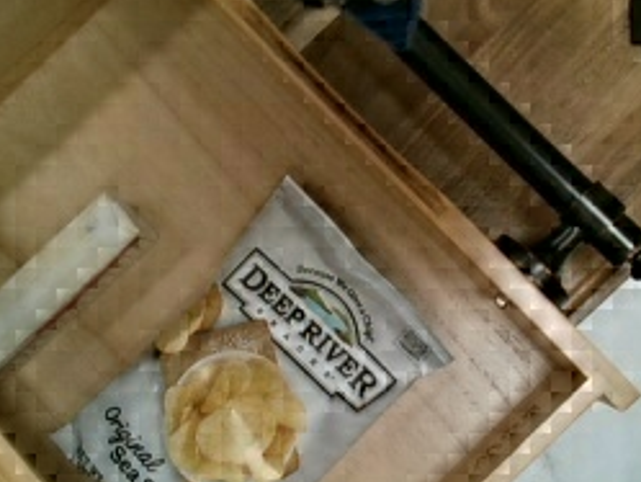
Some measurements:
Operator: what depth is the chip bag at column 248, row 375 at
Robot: approximately 40.8 cm
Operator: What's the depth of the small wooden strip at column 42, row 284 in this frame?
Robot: approximately 43.1 cm
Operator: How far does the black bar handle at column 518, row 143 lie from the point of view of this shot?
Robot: approximately 37.7 cm
